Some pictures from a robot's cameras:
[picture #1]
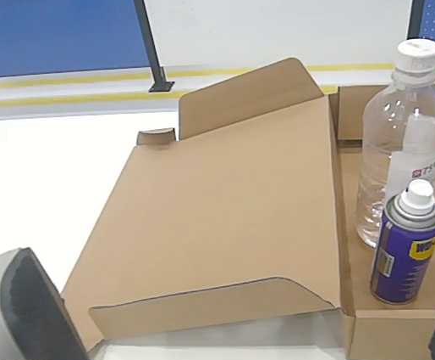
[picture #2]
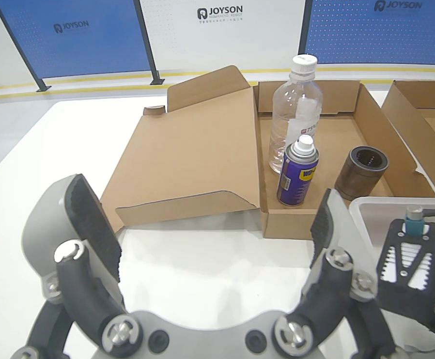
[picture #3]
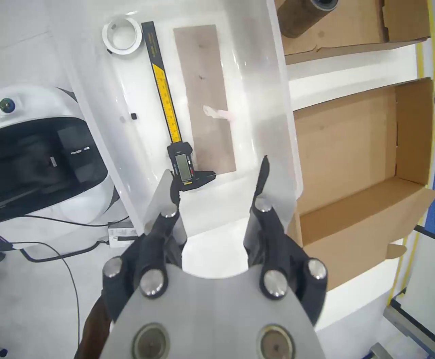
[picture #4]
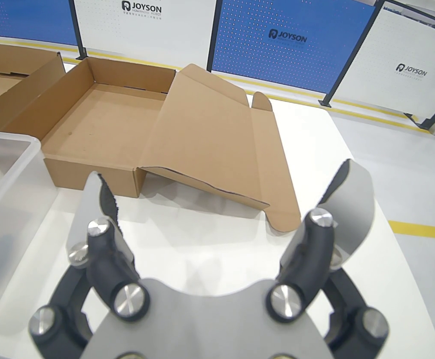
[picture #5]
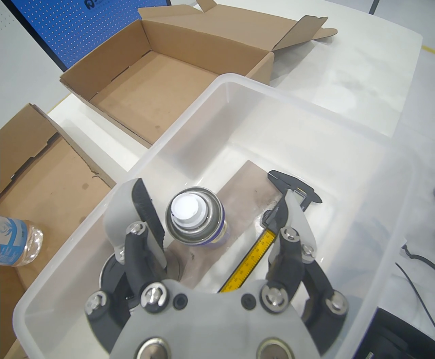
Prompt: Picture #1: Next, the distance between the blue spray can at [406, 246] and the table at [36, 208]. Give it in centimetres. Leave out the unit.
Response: 43.7

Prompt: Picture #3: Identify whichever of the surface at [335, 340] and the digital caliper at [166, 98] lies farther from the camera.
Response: surface at [335, 340]

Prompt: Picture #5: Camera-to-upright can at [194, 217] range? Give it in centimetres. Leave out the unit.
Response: 10.7

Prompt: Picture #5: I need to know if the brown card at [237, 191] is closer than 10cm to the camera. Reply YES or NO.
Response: NO

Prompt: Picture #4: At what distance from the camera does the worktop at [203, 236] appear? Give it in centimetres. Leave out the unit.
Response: 29.8

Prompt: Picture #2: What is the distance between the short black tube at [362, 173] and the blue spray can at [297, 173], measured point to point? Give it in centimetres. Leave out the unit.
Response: 9.1

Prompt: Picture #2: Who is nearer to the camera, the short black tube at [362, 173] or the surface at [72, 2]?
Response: short black tube at [362, 173]

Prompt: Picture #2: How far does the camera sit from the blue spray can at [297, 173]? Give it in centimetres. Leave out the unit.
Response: 30.7

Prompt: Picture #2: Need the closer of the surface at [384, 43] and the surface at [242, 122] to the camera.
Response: surface at [242, 122]

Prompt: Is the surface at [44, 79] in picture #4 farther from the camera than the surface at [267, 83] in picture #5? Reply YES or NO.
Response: YES

